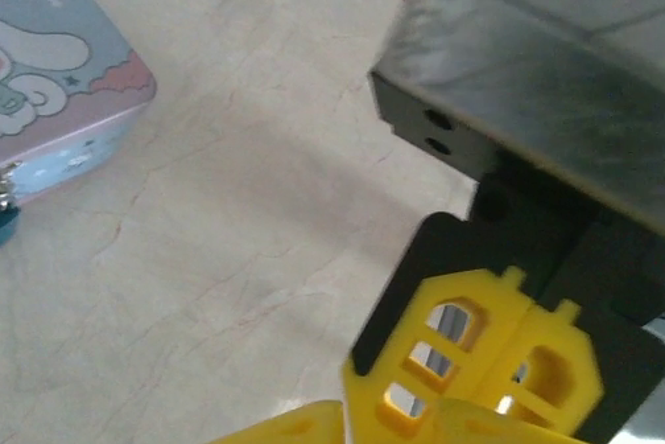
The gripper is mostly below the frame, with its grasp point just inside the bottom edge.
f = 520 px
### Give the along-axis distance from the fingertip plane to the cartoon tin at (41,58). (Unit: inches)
6.7 inches

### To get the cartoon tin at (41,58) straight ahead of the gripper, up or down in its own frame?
up

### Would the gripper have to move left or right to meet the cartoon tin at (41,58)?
left

